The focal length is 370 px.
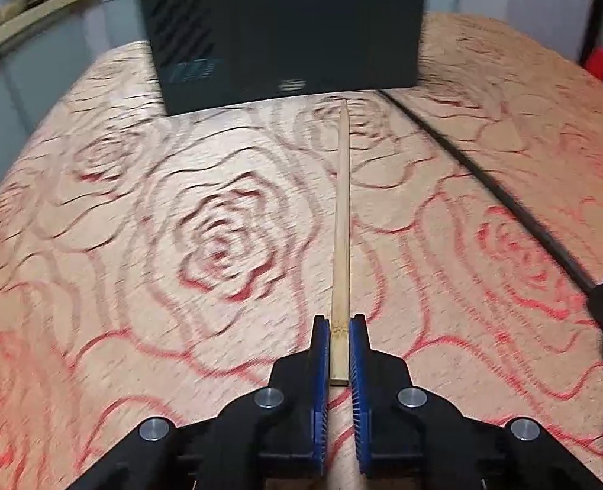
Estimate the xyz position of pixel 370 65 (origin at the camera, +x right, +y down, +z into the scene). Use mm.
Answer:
(51, -138, 253)

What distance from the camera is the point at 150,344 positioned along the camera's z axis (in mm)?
133

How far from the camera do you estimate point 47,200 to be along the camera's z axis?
0.202m

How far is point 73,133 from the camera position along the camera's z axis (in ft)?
0.863

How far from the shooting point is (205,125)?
0.241 metres

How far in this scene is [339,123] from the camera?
23.2 centimetres

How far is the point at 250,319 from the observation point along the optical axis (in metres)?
0.139

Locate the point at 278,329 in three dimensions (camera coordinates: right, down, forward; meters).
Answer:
(-0.009, 0.032, 0.136)

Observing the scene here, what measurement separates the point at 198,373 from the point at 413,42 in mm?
263

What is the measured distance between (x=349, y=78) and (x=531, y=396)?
0.806 ft

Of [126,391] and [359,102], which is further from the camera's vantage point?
[359,102]

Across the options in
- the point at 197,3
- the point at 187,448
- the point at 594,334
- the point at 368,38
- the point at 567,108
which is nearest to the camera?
the point at 187,448

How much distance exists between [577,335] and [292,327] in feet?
0.397

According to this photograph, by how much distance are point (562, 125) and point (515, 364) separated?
231mm

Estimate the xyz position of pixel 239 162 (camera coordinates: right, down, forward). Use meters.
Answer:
(-0.037, -0.048, 0.209)

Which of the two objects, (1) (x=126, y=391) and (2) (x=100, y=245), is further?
(2) (x=100, y=245)

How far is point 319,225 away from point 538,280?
4.17 inches

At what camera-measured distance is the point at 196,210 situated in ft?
0.601

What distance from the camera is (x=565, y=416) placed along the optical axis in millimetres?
98

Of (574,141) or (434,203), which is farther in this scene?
(574,141)

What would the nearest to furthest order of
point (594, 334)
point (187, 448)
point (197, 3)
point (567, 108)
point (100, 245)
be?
point (187, 448)
point (594, 334)
point (100, 245)
point (197, 3)
point (567, 108)

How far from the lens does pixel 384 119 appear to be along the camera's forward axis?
0.234 meters

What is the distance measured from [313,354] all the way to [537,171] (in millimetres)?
187
